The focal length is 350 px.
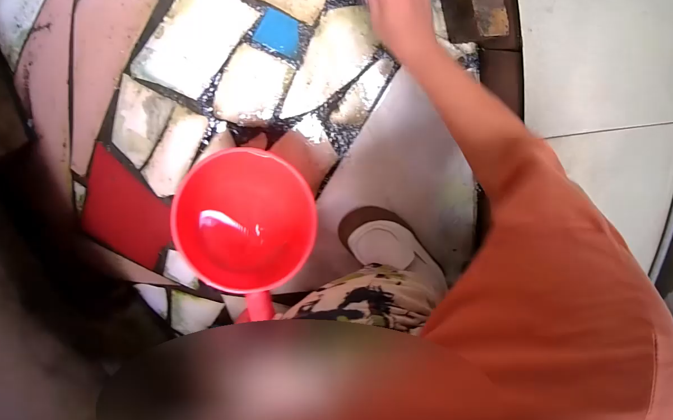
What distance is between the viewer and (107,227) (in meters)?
0.591

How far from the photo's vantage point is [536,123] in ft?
1.310

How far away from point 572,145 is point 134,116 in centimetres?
70.5

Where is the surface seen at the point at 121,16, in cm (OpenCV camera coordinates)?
(-36.1, -31.2, 42.4)

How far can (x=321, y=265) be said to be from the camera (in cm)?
62.7

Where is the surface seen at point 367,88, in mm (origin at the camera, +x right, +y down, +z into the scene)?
(49, -186, 506)

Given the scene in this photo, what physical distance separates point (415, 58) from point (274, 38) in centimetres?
23.4

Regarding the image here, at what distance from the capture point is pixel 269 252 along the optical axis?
50.3cm

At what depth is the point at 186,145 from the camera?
52.6 centimetres

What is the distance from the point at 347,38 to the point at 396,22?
14.9 cm

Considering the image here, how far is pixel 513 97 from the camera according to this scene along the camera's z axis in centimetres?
41.4

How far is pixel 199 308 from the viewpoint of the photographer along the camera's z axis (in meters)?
0.671

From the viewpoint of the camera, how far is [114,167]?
1.769ft

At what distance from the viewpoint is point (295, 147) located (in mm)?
536

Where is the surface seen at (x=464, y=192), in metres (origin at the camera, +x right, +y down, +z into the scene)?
(0.223, -0.027, 0.574)
